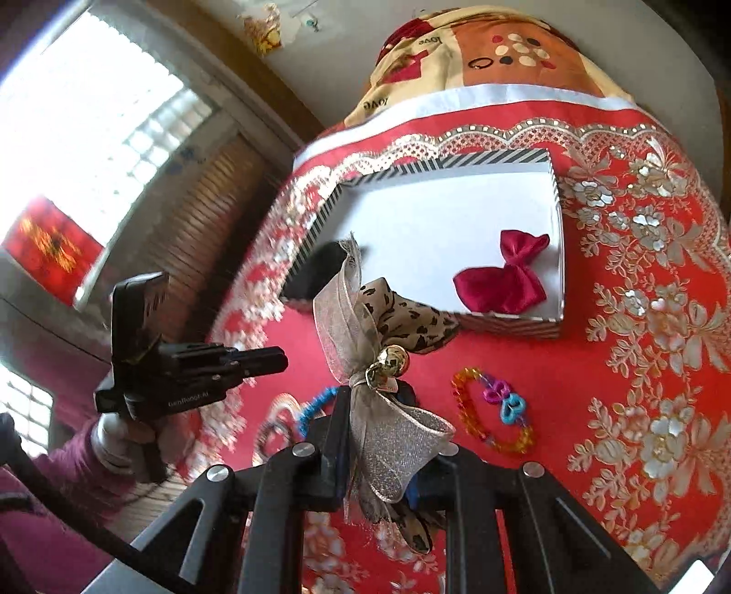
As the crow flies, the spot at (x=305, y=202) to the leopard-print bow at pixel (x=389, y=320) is 0.484 m.
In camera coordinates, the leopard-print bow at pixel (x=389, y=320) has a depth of 0.128 m.
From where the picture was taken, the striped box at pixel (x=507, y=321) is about 0.196 m away.
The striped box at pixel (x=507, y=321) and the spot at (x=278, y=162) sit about 0.822 m from each other.
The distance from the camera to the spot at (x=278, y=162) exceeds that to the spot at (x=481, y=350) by 0.501 m.
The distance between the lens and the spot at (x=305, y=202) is 0.522 m.
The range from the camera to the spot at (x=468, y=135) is 0.323 m.
